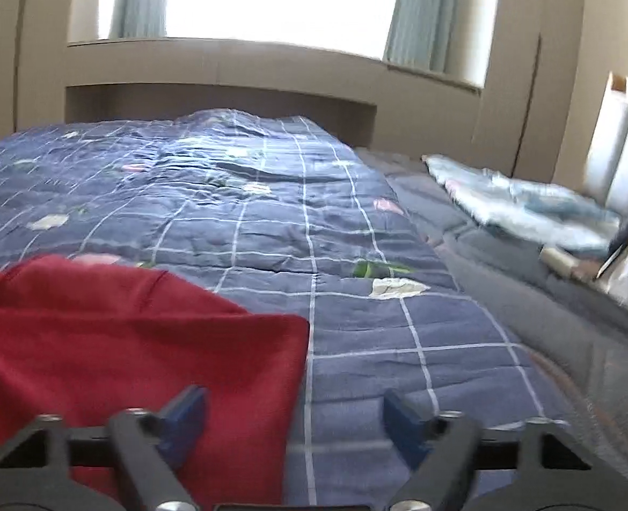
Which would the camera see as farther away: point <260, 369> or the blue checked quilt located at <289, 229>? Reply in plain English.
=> Of the pair point <260, 369> and the blue checked quilt located at <289, 229>, the one farther out is the blue checked quilt located at <289, 229>.
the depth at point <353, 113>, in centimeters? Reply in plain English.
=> The camera sees point <353, 113> at a depth of 168.5 cm.
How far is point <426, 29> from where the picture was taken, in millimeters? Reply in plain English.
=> Point <426, 29> lies at roughly 1840 mm from the camera.
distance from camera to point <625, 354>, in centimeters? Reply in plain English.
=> Point <625, 354> has a depth from the camera of 34.1 cm.
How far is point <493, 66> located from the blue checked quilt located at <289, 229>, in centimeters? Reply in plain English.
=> The vector from point <493, 66> to the blue checked quilt located at <289, 229> has a length of 165.8 cm.
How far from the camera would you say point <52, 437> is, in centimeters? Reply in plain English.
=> From the lens, point <52, 437> is about 6.8 cm away.
